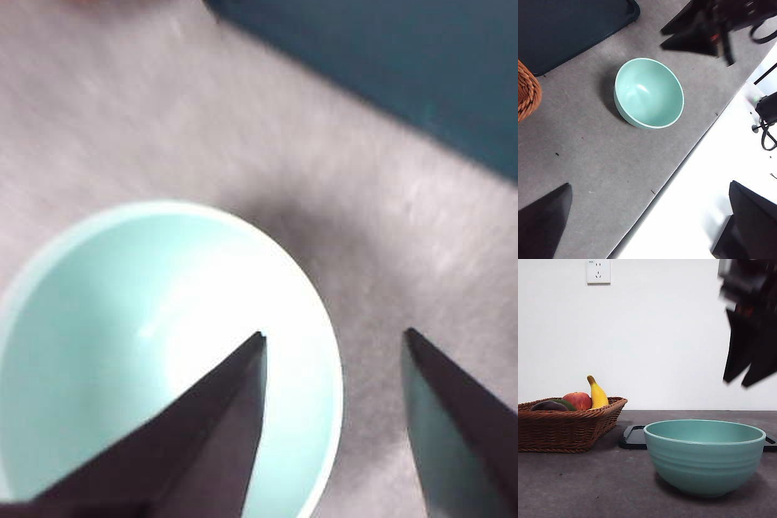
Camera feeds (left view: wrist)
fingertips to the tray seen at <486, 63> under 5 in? No
